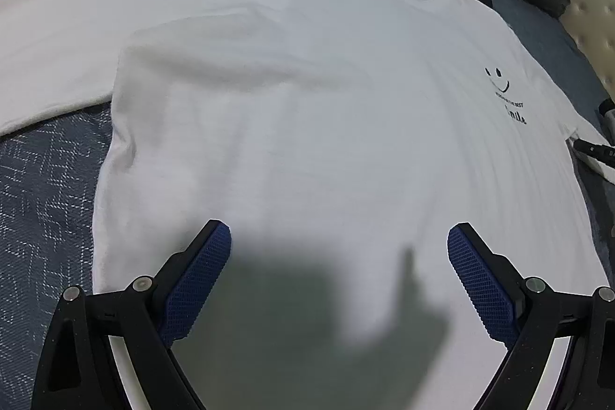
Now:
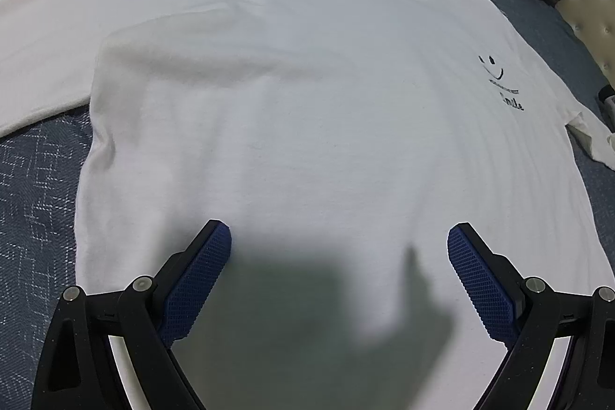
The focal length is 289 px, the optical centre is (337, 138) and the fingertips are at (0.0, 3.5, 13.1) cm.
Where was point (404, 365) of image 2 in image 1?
[399, 364]
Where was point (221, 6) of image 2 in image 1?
[240, 11]
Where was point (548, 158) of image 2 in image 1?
[549, 171]
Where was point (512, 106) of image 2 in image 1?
[515, 119]
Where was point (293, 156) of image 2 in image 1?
[311, 164]
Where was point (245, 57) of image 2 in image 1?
[265, 63]
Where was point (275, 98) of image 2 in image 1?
[294, 106]
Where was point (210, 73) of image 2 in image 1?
[232, 78]
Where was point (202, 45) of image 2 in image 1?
[224, 50]
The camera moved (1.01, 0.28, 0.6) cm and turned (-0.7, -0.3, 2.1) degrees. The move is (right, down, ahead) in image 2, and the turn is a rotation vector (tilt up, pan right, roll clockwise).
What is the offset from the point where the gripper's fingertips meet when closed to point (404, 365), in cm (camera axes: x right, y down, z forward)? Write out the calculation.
Same point in image 1: (399, 364)
Lens distortion: too large to triangulate
Depth by eye ≈ 11.1 cm
Right of the camera ≈ 3.4 cm
Down from the camera ≈ 11.6 cm
Offset = (right, down, depth) − fingertips = (3.4, 11.6, 11.1) − (0.0, 3.5, 13.1) = (3.4, 8.1, -2.0) cm
Between the fingers? no
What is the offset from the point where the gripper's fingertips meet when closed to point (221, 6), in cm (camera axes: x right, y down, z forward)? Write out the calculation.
Same point in image 1: (240, 11)
Lens distortion: too large to triangulate
Depth by eye ≈ 16.2 cm
Right of the camera ≈ -7.6 cm
Down from the camera ≈ -8.6 cm
Offset = (right, down, depth) − fingertips = (-7.6, -8.6, 16.2) − (0.0, 3.5, 13.1) = (-7.6, -12.1, 3.1) cm
Between the fingers? no
